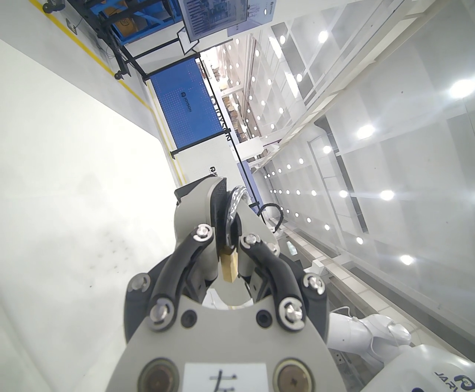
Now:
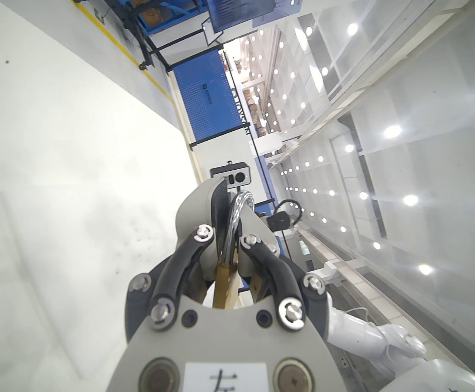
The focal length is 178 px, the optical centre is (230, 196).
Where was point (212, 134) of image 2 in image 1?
[194, 141]
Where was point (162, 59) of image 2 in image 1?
[139, 68]
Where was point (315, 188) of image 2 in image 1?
[297, 189]
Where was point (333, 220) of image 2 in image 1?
[317, 219]
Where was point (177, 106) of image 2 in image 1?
[157, 114]
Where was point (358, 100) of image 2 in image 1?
[332, 103]
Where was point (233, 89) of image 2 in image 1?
[212, 96]
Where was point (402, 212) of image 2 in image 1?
[380, 207]
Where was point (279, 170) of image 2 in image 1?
[263, 174]
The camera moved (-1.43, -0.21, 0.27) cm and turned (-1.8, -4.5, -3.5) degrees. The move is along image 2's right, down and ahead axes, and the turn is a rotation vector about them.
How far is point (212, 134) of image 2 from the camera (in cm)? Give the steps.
Match in image 1: (194, 141)
Lens distortion: small
Corrected for the turn = (194, 141) rotated by (1.8, 4.5, 3.5) degrees = (212, 134)
Shift in x = 212 - 212 = 0 px, too small to triangulate
Depth by eye ≈ 321.4 cm
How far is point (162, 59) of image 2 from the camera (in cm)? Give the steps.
Match in image 1: (139, 68)
Lens distortion: too large to triangulate
Depth by eye ≈ 292.9 cm
